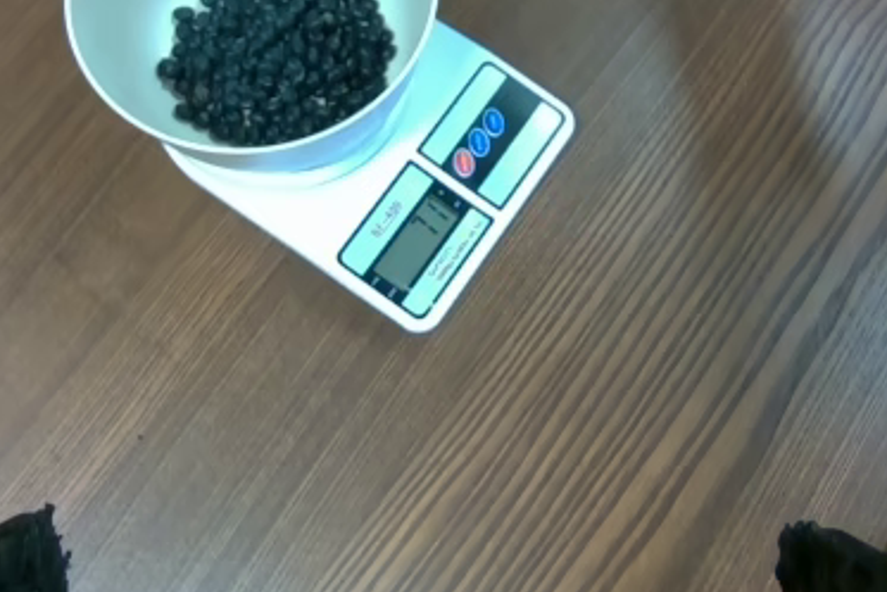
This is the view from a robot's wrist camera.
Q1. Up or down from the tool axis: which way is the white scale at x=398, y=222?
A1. Down.

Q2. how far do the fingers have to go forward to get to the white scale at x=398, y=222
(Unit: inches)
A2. 12.0 inches.

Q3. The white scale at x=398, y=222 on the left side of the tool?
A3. Yes.

